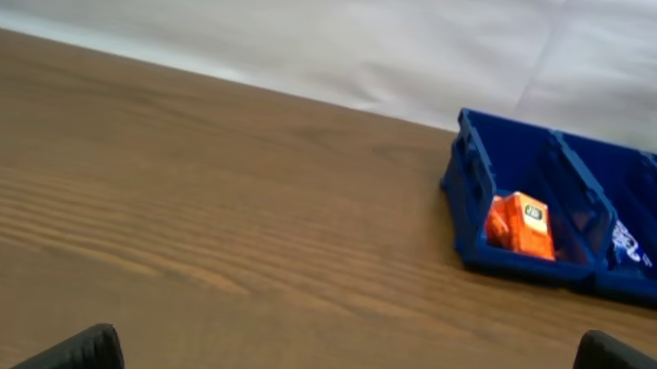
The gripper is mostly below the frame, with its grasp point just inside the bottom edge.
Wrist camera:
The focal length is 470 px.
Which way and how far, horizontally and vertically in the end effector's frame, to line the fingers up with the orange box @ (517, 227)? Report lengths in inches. right: 5 in, down: 5 in
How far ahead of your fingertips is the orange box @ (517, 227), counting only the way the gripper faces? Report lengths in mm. about 266 mm
